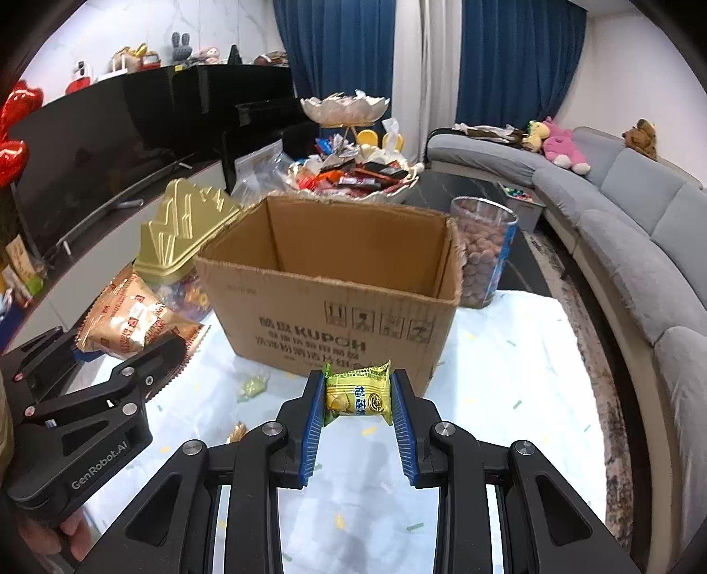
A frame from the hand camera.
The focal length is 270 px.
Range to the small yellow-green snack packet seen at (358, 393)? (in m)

About 0.113 m.

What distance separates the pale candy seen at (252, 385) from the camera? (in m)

0.293 m or so.

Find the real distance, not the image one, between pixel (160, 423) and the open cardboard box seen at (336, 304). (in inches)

Looks like 10.6 in.

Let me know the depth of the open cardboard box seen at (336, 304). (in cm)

Estimated at 20.1 cm.

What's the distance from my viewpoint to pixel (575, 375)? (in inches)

Close to 11.1 in.

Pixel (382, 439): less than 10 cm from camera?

no

